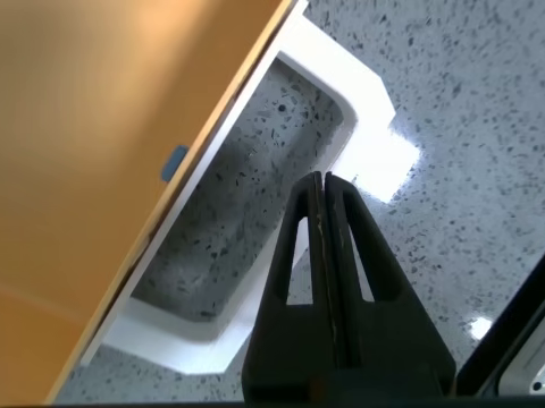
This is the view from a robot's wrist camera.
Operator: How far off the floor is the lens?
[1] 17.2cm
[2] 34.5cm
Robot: 1
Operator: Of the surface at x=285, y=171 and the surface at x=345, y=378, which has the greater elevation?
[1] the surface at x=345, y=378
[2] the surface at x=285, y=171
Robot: 1
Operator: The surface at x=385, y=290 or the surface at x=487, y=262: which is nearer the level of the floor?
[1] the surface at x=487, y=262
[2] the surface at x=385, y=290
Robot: 1
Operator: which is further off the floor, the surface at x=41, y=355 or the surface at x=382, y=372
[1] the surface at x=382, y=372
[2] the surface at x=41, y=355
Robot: 1
